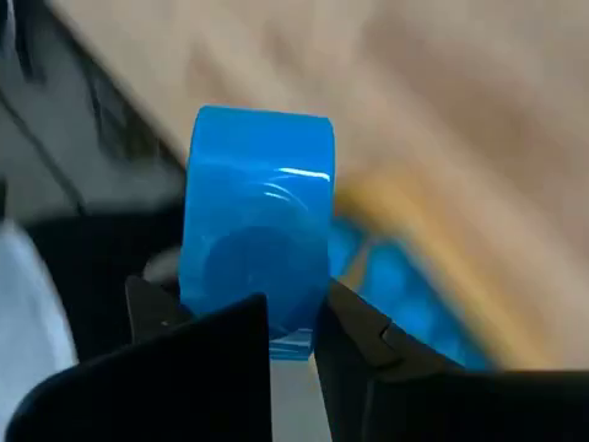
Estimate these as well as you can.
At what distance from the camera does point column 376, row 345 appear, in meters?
About 0.069 meters
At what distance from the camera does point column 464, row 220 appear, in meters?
About 0.271 meters
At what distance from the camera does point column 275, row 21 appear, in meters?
About 0.304 meters
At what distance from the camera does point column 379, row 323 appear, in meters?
About 0.078 meters
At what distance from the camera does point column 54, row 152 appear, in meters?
About 1.928 meters
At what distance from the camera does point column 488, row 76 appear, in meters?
About 0.242 meters
